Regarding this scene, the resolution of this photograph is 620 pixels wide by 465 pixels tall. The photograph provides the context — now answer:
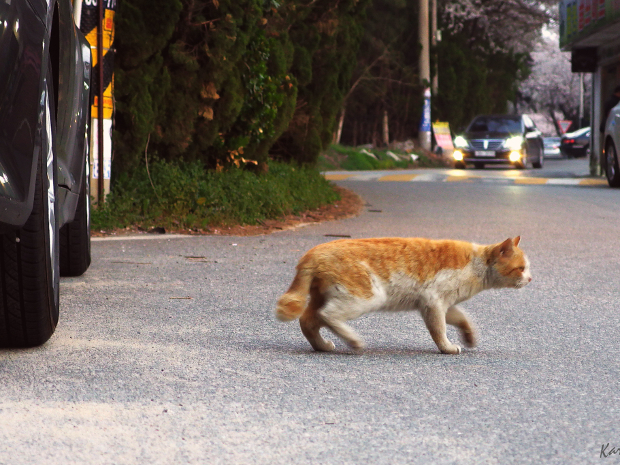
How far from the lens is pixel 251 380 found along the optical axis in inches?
133

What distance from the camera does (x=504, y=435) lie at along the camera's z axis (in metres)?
2.75

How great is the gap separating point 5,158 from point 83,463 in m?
1.11

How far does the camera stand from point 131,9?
903 cm

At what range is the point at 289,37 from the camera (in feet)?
40.9

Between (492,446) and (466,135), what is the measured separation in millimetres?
24845

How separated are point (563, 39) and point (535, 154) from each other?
604cm

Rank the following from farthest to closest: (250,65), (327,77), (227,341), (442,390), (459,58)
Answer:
1. (459,58)
2. (327,77)
3. (250,65)
4. (227,341)
5. (442,390)

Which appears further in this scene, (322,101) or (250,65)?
(322,101)

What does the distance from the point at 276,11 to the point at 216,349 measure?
26.7 feet

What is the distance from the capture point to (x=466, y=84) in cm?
3360

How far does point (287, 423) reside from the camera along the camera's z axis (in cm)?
285

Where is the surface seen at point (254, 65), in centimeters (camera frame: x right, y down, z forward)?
(-66, -201, 1078)

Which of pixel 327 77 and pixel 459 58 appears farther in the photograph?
pixel 459 58

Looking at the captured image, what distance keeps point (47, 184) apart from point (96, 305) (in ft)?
5.02

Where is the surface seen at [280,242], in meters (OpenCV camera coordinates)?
(-0.28, 0.09, 8.24)

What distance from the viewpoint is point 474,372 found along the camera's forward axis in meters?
3.57

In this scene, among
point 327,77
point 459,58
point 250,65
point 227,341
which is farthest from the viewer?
point 459,58

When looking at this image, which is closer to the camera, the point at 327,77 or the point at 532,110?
the point at 327,77

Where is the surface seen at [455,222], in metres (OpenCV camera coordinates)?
(1.66, -0.12, 10.20)

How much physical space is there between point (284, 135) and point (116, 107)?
476cm

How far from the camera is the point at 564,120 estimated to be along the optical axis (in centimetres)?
6617

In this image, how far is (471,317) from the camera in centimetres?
484
